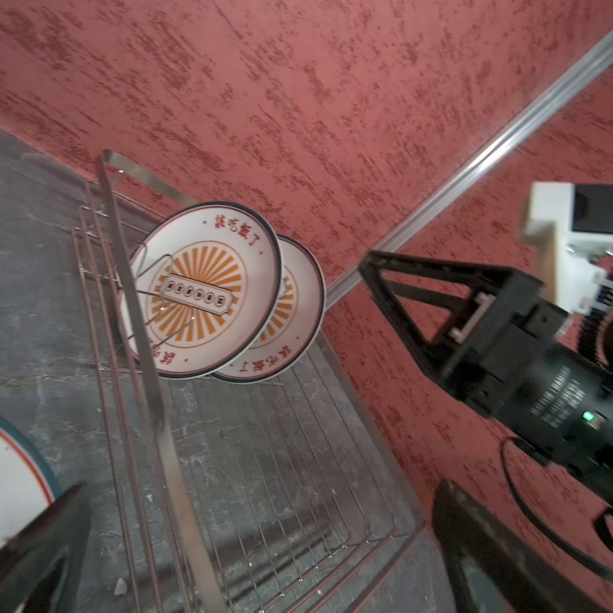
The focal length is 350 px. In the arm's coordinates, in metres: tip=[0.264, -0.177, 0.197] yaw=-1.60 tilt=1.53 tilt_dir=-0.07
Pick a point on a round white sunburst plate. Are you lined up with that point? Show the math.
Round white sunburst plate: pixel (209, 260)
Going straight down, the gripper lands: below the picture
Gap right in the picture ≈ 0.000 m
Gap up in the picture ≈ 0.277 m
Picture right, in the arm's axes = (cos(yaw), sin(yaw)) = (cos(-1.60), sin(-1.60)) = (-0.029, -1.000)
Picture up, in the arm's axes = (-sin(yaw), cos(yaw)) = (1.000, -0.029)
Move = gap right × picture right + gap up × picture up = 0.000 × (-0.029, -1.000) + 0.277 × (1.000, -0.029) = (0.277, -0.008) m
Target = tip + move = (0.264, -0.177) + (0.277, -0.008) = (0.541, -0.185) m
Length of the move = √(0.277² + (-0.008)²) = 0.277 m
Lined up (within 0.02 m)? 0.277 ≥ 0.02, so no
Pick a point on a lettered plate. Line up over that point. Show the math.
Lettered plate: pixel (290, 330)
Going straight down, the gripper lands: below the picture
Gap right in the picture ≈ 0.115 m
Gap up in the picture ≈ 0.267 m
Picture right, in the arm's axes = (cos(yaw), sin(yaw)) = (cos(-1.60), sin(-1.60)) = (-0.029, -1.000)
Picture up, in the arm's axes = (-sin(yaw), cos(yaw)) = (1.000, -0.029)
Move = gap right × picture right + gap up × picture up = 0.115 × (-0.029, -1.000) + 0.267 × (1.000, -0.029) = (0.264, -0.123) m
Target = tip + move = (0.264, -0.177) + (0.264, -0.123) = (0.528, -0.300) m
Length of the move = √(0.264² + (-0.123)²) = 0.291 m
Lined up already (within 0.02 m)? 0.291 ≥ 0.02, so no
